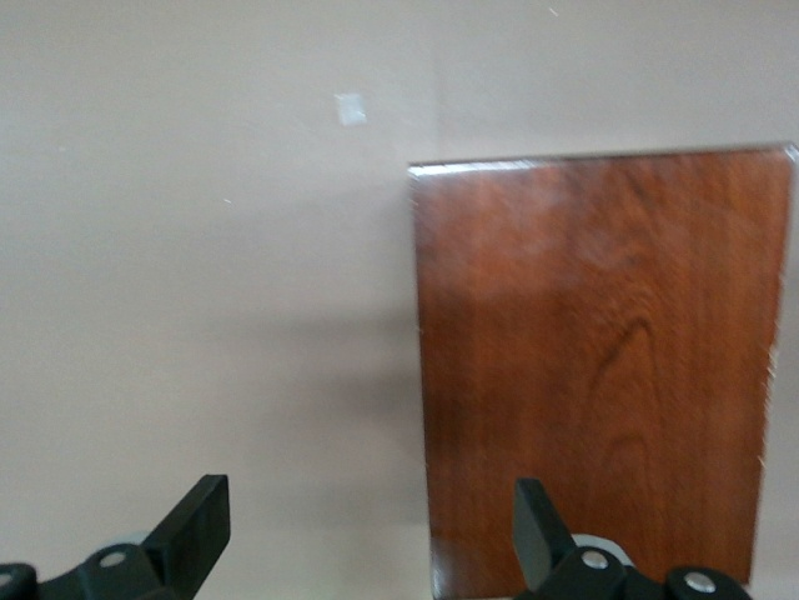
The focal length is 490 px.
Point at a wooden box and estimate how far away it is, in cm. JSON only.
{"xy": [599, 363], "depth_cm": 34.3}
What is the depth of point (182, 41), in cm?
48.9
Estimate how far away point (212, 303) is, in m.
0.547
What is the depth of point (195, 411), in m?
0.575
